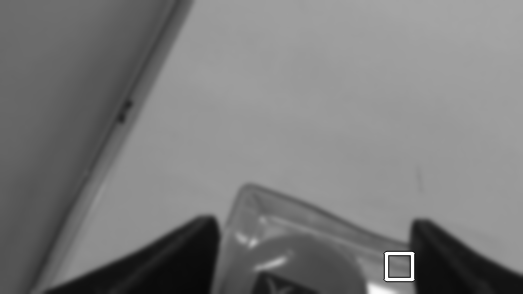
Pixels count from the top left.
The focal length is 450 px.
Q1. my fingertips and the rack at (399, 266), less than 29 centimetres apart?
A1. yes

